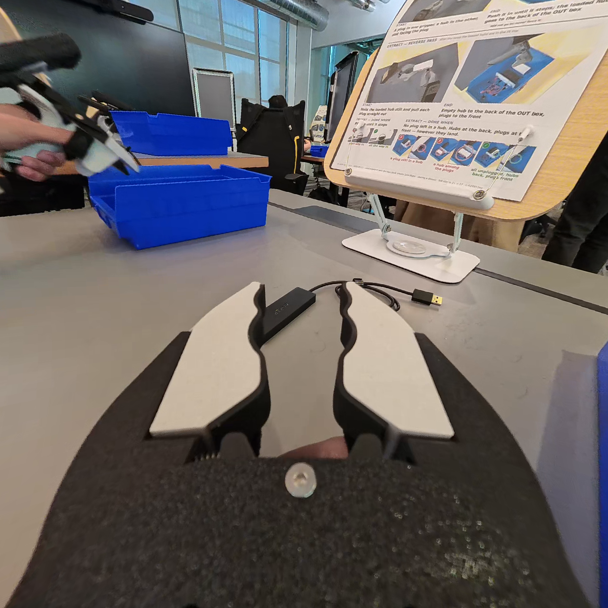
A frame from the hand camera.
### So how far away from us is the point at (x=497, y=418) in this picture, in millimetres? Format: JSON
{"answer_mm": 64}

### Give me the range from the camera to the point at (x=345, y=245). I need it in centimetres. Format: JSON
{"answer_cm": 49.7}

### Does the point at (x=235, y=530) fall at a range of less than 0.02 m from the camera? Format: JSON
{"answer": false}

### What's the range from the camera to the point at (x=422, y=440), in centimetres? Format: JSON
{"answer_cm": 6.0}

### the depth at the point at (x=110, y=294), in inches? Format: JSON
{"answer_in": 12.4}

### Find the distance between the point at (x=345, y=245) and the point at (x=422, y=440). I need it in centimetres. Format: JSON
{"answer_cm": 46.4}

